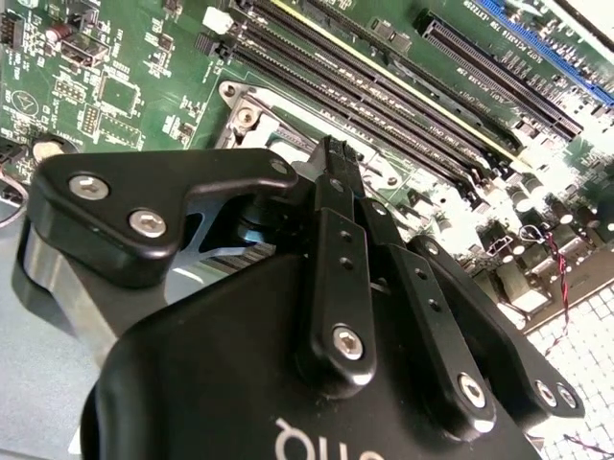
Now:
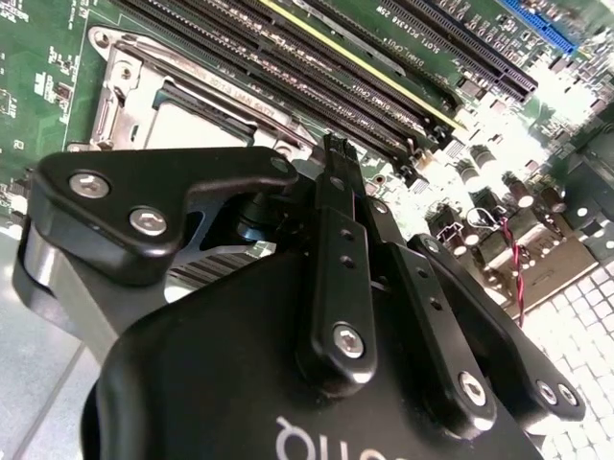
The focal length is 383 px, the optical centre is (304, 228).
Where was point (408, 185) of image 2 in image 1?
[473, 207]
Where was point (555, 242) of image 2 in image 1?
[589, 252]
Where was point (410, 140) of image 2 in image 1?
[474, 170]
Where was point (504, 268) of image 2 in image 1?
[544, 273]
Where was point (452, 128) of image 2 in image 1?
[510, 161]
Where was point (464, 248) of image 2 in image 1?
[511, 257]
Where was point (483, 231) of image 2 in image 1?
[529, 243]
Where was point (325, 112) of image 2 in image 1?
[405, 147]
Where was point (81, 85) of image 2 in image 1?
[203, 125]
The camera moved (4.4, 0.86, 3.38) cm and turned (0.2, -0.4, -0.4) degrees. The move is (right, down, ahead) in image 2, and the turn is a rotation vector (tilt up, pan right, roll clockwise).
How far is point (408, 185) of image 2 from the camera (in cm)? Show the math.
Same point in image 1: (473, 207)
Lens distortion: small
With the camera's turn undone = (473, 207) rotated by (-0.2, 0.4, 0.4) degrees = (476, 209)
Disparity in x = 476 - 408 = 68 px
Pixels from centre = 476 - 304 = 172 px
Depth = (focal length * move right - pixels from centre * move ahead) / disparity = (383 * 4.4 - 172 * 3.38) / 68 = (1685.2 - 581.36) / 68 = 1103.84 / 68 = 16.2 cm
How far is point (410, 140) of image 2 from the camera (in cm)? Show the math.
Same point in image 1: (474, 170)
Lens distortion: small
With the camera's turn undone = (474, 170) rotated by (-0.2, 0.4, 0.4) degrees = (478, 172)
Disparity in x = 478 - 410 = 68 px
Pixels from centre = 478 - 304 = 174 px
Depth = (focal length * move right - pixels from centre * move ahead) / disparity = (383 * 4.4 - 174 * 3.38) / 68 = (1685.2 - 588.12) / 68 = 1097.08 / 68 = 16.1 cm
